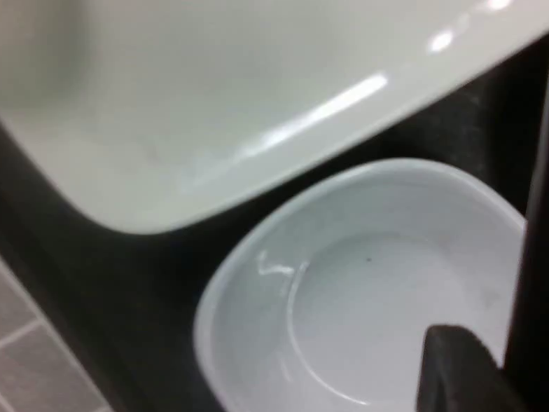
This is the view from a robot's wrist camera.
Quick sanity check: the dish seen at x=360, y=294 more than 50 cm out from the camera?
no
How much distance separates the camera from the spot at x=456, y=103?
roughly 21.9 cm
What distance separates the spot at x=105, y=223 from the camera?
roughly 22.3 cm
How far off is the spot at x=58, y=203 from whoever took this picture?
roughly 23.6 cm
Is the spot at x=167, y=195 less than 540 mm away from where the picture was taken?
yes
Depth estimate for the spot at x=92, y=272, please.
roughly 24.5 cm
